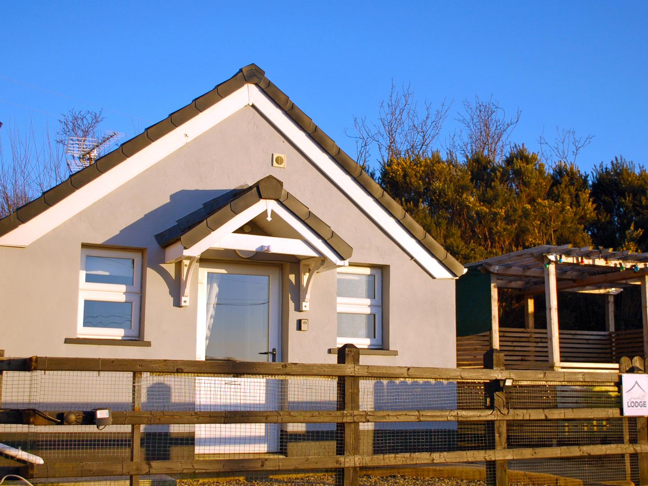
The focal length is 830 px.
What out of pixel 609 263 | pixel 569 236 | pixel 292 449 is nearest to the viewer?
pixel 292 449

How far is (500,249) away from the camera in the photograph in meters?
23.7

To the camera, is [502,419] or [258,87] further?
[258,87]

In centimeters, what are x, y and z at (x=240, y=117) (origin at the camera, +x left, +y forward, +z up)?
(107, 1074, 162)

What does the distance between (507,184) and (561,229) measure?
2.87 m

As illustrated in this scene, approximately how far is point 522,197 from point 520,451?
1860 centimetres

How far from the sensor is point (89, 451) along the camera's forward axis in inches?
297

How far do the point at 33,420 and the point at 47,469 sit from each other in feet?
1.35

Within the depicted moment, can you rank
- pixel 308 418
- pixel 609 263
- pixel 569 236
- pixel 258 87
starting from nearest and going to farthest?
pixel 308 418 < pixel 258 87 < pixel 609 263 < pixel 569 236

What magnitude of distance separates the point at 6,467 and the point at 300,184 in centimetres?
593

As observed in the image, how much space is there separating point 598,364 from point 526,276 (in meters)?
2.16

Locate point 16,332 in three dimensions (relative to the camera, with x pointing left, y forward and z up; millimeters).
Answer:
(3324, 9028, -967)

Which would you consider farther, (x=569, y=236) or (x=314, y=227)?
(x=569, y=236)

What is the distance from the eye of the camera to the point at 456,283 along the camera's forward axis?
56.0 ft

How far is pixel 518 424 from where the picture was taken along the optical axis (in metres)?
9.69

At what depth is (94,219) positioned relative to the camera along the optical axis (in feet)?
31.4

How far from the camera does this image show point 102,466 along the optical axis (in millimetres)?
6154

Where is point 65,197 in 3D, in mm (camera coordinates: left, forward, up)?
(2907, 9386, 515)

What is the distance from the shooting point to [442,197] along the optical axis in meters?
25.4

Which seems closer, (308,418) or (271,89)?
(308,418)

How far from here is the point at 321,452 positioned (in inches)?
372

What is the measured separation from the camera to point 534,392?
10.0 metres

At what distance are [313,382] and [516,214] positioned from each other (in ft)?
53.5
